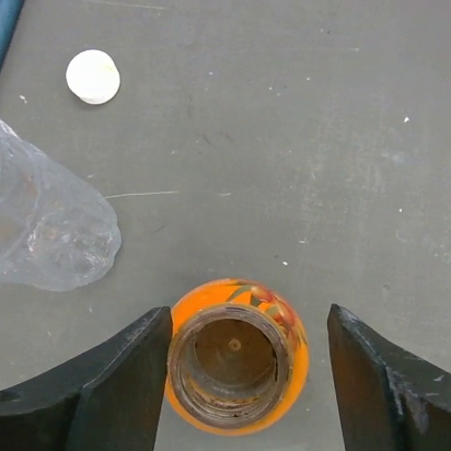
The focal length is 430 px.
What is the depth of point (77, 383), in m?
0.09
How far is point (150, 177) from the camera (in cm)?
25.9
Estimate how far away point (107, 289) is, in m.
0.25
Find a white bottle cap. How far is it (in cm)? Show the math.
Location: (92, 76)
Edge pixels: (80, 53), (104, 102)
Apparent span = √((104 − 80)² + (102 − 53)²) = 55 px
True span ≈ 3.4 cm
Depth = focal length × true span ÷ apparent span = 430 × 3.4 ÷ 55 = 26.6 cm
